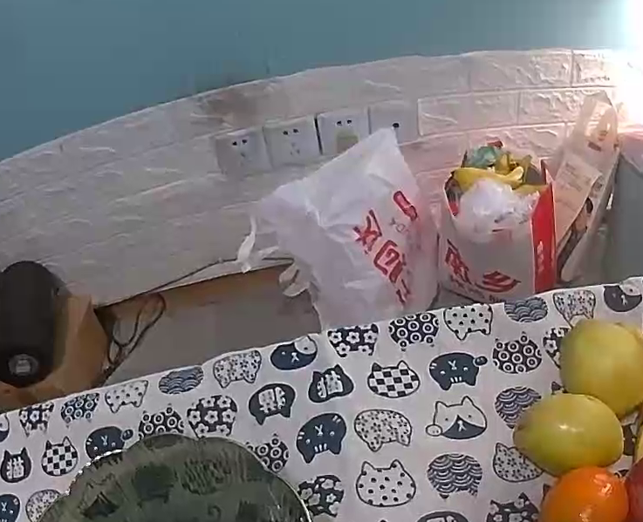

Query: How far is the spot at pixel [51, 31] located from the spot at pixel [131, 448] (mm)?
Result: 668 millimetres
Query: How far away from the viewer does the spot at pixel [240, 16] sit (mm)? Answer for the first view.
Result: 760 millimetres
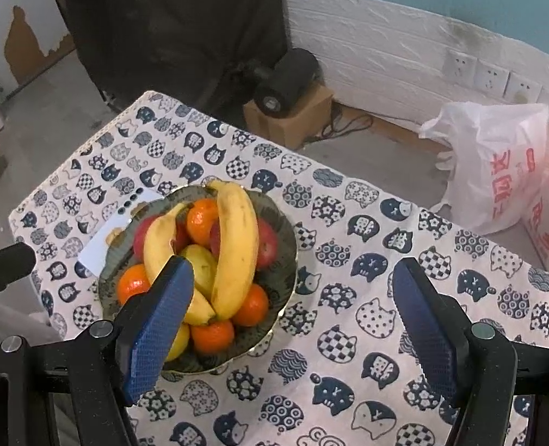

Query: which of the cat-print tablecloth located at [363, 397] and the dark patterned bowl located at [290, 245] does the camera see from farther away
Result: the dark patterned bowl
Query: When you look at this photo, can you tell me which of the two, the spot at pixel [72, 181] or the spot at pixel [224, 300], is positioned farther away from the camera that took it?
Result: the spot at pixel [72, 181]
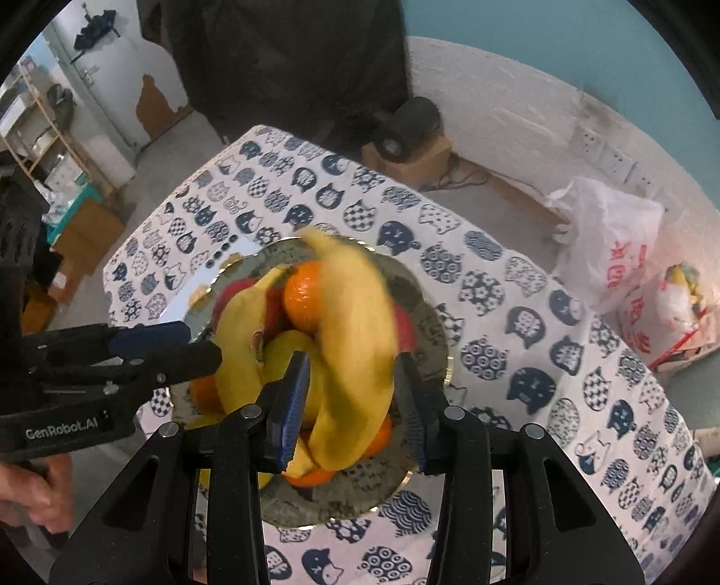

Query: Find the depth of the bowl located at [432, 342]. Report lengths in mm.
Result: 190 millimetres
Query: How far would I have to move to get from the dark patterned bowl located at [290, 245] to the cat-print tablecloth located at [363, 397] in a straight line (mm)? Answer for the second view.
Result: 183 millimetres
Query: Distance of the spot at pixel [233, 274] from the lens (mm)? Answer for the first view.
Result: 1098 millimetres
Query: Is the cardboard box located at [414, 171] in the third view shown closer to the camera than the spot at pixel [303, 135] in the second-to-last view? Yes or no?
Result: yes
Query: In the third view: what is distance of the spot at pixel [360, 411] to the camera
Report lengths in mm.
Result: 134 millimetres
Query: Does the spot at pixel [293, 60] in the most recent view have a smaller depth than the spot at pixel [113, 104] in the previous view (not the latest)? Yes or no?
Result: yes
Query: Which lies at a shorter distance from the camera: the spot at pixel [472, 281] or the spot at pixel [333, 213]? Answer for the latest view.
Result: the spot at pixel [472, 281]
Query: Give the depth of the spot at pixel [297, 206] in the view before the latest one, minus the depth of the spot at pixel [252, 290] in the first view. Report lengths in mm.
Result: -640 millimetres
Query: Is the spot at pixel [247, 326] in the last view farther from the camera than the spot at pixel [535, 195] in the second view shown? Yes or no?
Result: no
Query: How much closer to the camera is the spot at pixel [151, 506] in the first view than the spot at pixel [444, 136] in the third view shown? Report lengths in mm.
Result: 370 millimetres
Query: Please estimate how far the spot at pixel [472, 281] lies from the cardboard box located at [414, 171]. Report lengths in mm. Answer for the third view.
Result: 587 millimetres
